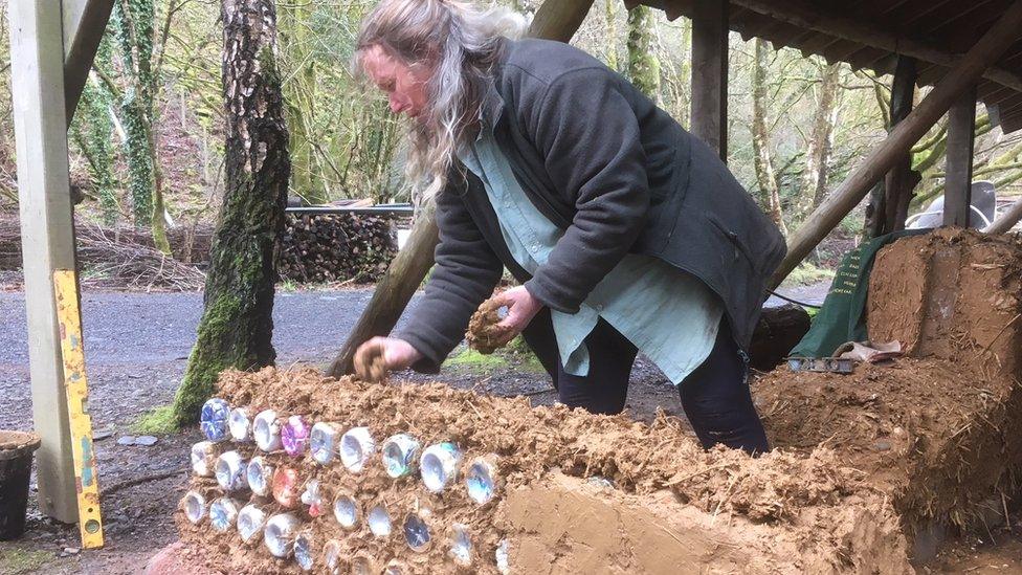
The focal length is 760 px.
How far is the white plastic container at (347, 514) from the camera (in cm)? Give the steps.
Edge pixels: (345, 494), (345, 528)
True size ≈ 7.8 cm
Size in the image = 528 - 494 = 34 px
Depth = focal length · true size / size in the image = 760 · 7.8 / 34 = 174.4 cm
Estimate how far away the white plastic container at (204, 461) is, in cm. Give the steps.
Edge pixels: (202, 441), (202, 477)
True size ≈ 9.8 cm
Size in the image = 477 - 441 = 36 px
Depth = focal length · true size / size in the image = 760 · 9.8 / 36 = 206.9 cm
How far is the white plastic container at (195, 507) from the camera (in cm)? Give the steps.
Edge pixels: (193, 489), (193, 524)
True size ≈ 9.4 cm
Size in the image = 524 - 489 = 35 px
Depth = focal length · true size / size in the image = 760 · 9.4 / 35 = 204.1 cm
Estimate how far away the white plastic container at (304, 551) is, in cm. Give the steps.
Edge pixels: (304, 531), (304, 571)
True size ≈ 9.6 cm
Size in the image = 571 - 531 = 40 px
Depth = focal length · true size / size in the image = 760 · 9.6 / 40 = 182.4 cm
